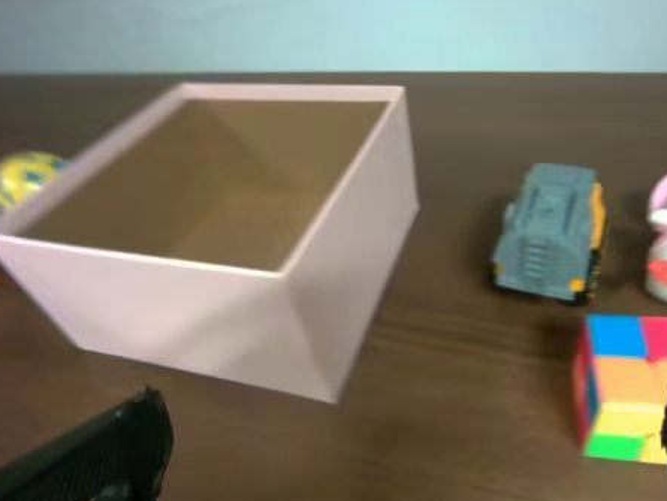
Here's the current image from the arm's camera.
Does the left half of the photo contain less or more of the toy than the right half?
Answer:
Less
If the toy were stacked directly on top of the yellow ball, which way would the toy have to shift sideways in the image: right or left?
Answer:
Left
Which thirds line could the yellow ball reach without crossing the centre of the frame: left or right?
Answer:
Left
